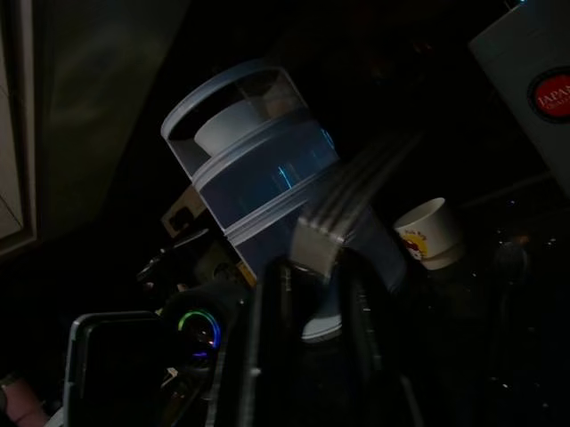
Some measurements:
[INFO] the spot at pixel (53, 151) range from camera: 83.4 centimeters
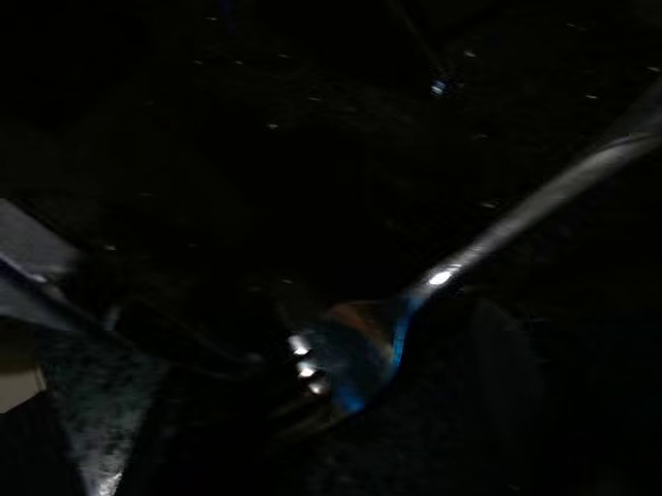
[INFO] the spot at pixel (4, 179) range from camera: 7.7 centimeters
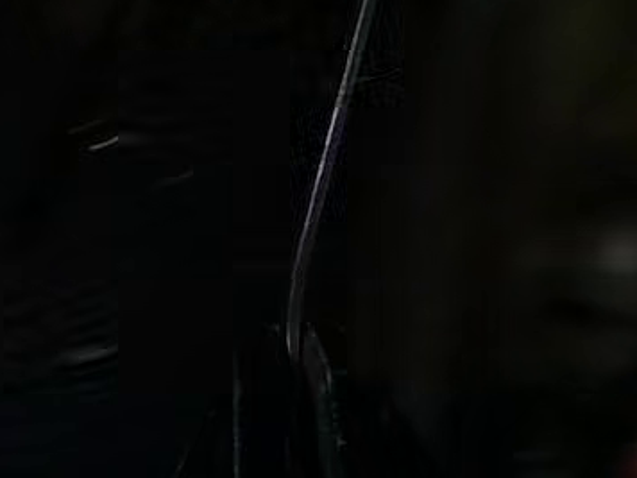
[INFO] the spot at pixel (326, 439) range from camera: 8.5 centimeters
